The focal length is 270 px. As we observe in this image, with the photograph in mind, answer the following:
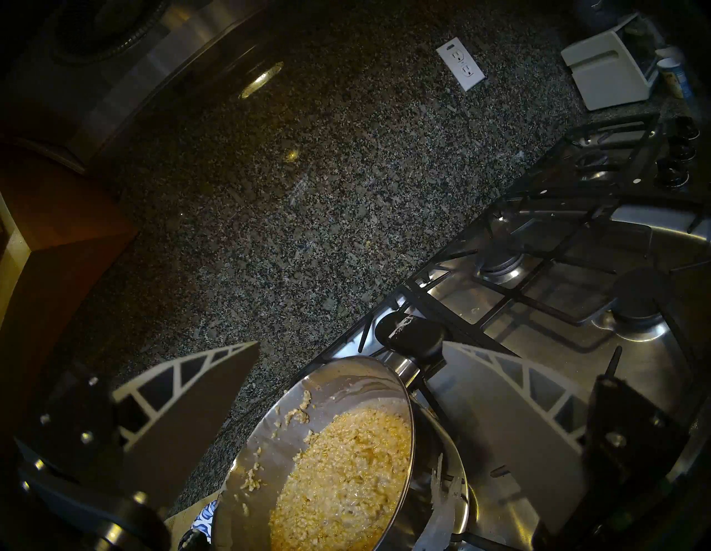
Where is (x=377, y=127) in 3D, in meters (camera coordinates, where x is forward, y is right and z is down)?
(0.534, 0.055, -0.299)

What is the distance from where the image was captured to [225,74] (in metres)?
0.455

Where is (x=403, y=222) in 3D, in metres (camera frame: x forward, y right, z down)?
(0.587, 0.114, -0.112)

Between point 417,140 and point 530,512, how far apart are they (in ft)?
2.004

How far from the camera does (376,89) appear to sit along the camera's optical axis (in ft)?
1.691

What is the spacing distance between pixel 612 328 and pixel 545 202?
0.274 meters

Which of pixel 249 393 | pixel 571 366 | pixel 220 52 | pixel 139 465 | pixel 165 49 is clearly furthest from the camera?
pixel 249 393

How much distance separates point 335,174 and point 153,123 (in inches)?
14.55

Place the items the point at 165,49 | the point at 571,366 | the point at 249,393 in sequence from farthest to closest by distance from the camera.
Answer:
1. the point at 249,393
2. the point at 165,49
3. the point at 571,366

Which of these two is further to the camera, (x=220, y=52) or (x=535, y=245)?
(x=220, y=52)

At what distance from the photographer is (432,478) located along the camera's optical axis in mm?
138

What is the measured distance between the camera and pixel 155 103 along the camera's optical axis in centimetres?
42.2

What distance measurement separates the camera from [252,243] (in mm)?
542

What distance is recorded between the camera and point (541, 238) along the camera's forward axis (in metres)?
0.370

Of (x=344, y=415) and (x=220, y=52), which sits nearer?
(x=344, y=415)

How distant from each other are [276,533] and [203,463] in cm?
50.7

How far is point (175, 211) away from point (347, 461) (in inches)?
20.73

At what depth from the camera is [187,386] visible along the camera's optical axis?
0.224ft

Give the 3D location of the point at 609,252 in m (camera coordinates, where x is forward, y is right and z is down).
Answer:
(0.264, 0.297, -0.024)

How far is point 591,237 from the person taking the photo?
301mm

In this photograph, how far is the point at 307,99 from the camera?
19.61 inches

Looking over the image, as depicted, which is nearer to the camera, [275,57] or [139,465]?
[139,465]

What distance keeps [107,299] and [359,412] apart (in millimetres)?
591
